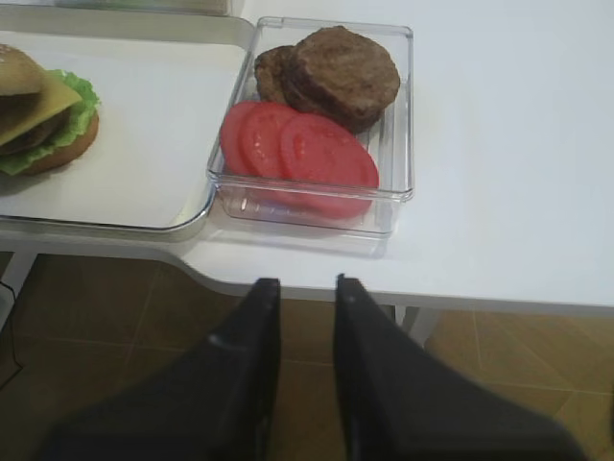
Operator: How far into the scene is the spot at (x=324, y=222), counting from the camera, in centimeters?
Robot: 33.3 centimeters.
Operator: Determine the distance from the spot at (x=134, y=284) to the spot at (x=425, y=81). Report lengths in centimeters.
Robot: 99.7 centimeters.
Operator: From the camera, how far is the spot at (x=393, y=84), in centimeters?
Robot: 37.1 centimeters.
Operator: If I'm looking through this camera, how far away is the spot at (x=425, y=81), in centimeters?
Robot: 43.7 centimeters.
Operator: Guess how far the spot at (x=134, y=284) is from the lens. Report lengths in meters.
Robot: 1.208 meters.
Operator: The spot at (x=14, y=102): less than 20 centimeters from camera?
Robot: No.
